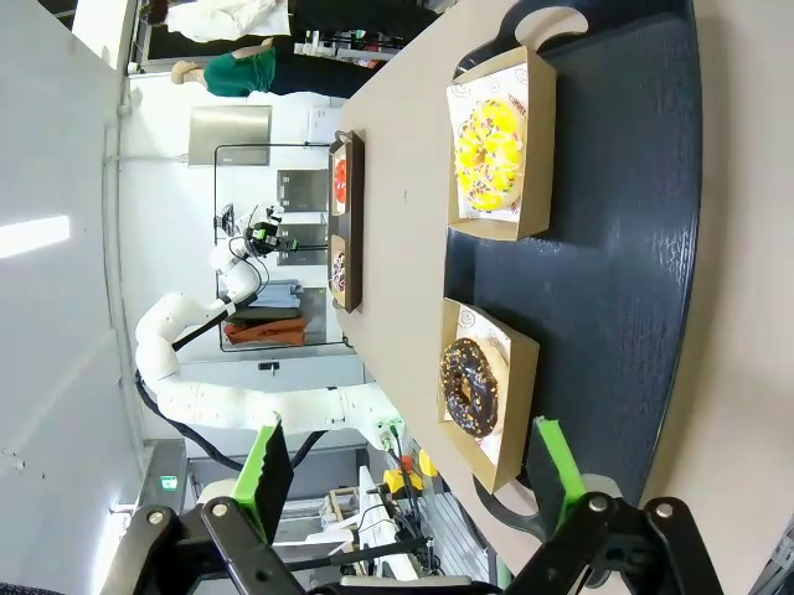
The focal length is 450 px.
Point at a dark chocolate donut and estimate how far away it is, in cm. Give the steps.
Pixel: (470, 383)
Opposite edges: (465, 338), (474, 437)
Span in the image = sqrt((474 - 465)^2 + (437 - 338)^2) = 99 px
Physical span: about 9.0 cm
Depth = focal length * physical span / span in the image = 450 * 9.0 / 99 = 40.9 cm
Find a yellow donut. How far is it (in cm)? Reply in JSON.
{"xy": [488, 153], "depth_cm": 33.4}
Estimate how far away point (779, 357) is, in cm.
15.7
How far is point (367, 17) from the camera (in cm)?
199.9
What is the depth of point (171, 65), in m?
3.67
